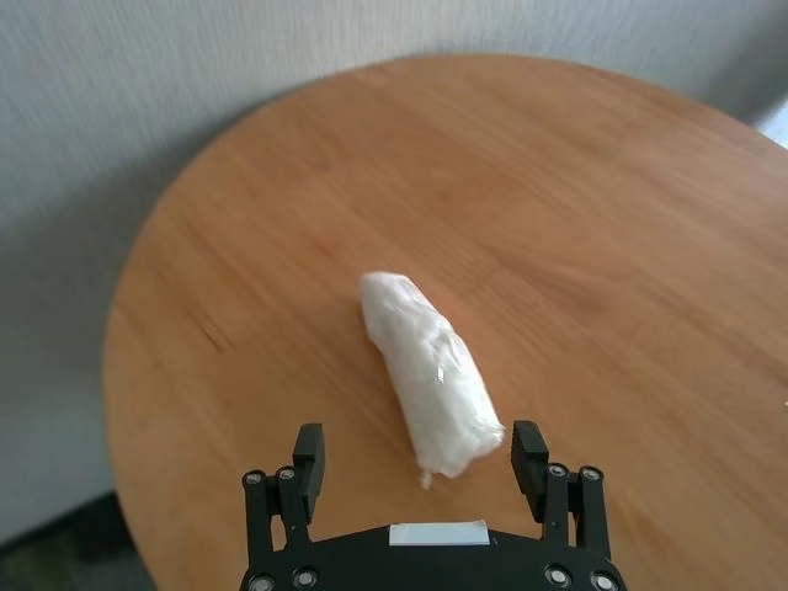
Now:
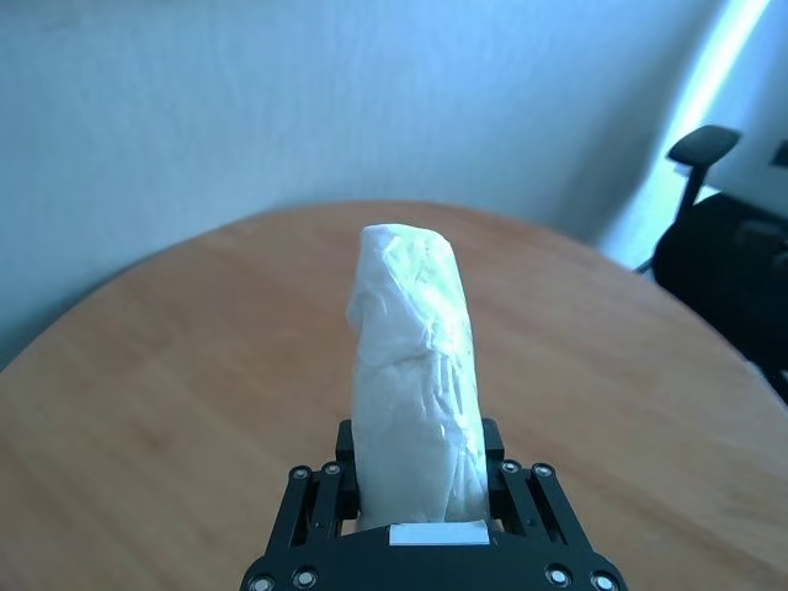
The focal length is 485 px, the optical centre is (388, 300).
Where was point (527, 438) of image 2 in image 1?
[676, 300]
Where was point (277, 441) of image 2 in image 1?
[438, 265]
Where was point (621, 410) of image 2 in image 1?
[774, 291]
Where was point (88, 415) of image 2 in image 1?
[264, 218]
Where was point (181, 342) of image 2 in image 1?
[342, 167]
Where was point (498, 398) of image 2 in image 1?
[649, 260]
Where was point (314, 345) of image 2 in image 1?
[469, 187]
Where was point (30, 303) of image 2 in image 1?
[197, 114]
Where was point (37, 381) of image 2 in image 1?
[215, 183]
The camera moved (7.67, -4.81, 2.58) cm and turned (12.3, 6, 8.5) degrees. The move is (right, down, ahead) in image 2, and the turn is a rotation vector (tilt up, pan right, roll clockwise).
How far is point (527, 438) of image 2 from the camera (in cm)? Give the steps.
Match in image 1: (676, 300)
Lens distortion: small
Corrected for the turn = (676, 300) rotated by (-12.3, -6, -8.5) degrees = (619, 365)
Disparity in x = 619 - 527 = 92 px
Pixels from centre = 619 - 388 = 231 px
Depth = (focal length · move right - pixels from centre · move ahead) / disparity = (485 · 7.67 - 231 · 2.58) / 92 = (3719.95 - 595.98) / 92 = 3123.97 / 92 = 34.0 cm
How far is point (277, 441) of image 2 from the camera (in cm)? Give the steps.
Match in image 1: (438, 265)
Lens distortion: small
Corrected for the turn = (438, 265) rotated by (-12.3, -6, -8.5) degrees = (389, 366)
Disparity in x = 389 - 277 = 112 px
Pixels from centre = 389 - 388 = 1 px
Depth = (focal length · move right - pixels from centre · move ahead) / disparity = (485 · 7.67 - 1 · 2.58) / 112 = (3719.95 - 2.58) / 112 = 3717.37 / 112 = 33.2 cm
